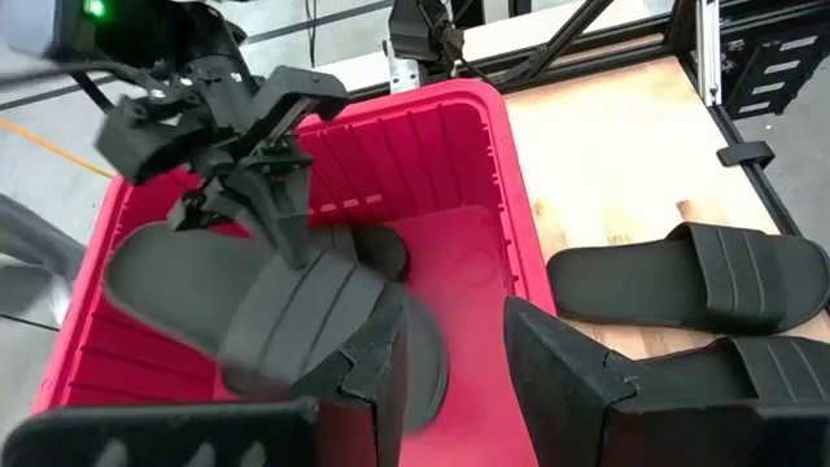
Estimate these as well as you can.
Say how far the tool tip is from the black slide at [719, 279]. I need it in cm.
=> 42.0 centimeters.
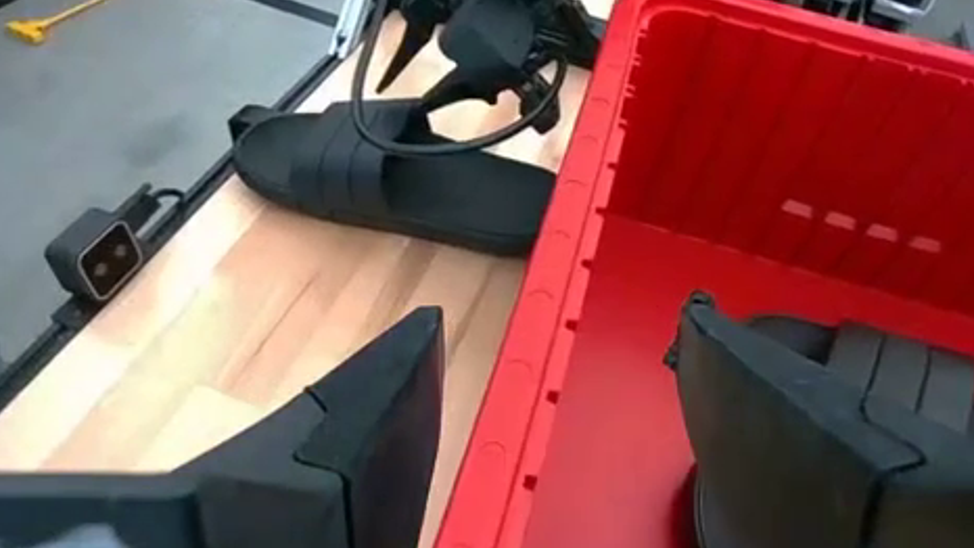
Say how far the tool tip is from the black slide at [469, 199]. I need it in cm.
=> 42.1 centimeters.
